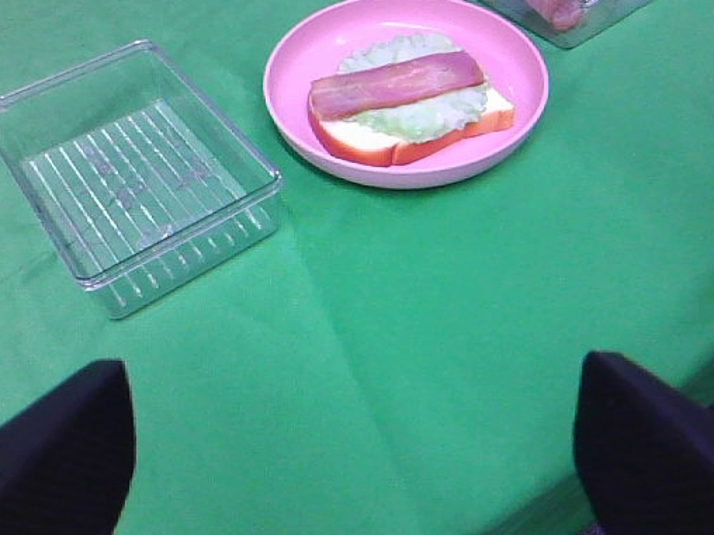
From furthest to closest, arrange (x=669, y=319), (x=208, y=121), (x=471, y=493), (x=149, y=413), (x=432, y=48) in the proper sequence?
(x=432, y=48) → (x=208, y=121) → (x=669, y=319) → (x=149, y=413) → (x=471, y=493)

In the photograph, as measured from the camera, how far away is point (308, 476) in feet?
1.199

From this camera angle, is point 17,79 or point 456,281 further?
point 17,79

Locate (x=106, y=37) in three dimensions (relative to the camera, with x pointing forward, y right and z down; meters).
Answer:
(0.603, -0.222, -0.204)

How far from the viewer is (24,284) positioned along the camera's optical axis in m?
0.443

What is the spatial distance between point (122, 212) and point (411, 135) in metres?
0.206

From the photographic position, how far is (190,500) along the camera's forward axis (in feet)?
1.182

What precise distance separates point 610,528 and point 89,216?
431 millimetres

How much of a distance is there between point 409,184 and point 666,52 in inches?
10.62

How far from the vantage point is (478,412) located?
1.261 ft

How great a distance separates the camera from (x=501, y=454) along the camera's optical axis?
371mm

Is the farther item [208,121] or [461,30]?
[461,30]

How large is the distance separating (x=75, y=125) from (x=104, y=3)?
18.1cm

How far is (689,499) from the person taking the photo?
0.089m

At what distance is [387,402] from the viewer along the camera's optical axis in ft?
1.276

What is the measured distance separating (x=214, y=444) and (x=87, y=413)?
0.942 feet

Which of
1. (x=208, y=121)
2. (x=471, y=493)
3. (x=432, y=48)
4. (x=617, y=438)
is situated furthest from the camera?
(x=432, y=48)

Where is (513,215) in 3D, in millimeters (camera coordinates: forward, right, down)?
(466, 105, -35)

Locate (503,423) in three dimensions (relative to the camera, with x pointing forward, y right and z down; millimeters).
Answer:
(380, 79, 83)

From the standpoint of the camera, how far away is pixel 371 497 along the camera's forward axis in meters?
0.359

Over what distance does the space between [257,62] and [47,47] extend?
18.9cm

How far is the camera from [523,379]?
0.395 meters

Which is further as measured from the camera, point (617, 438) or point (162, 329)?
point (162, 329)
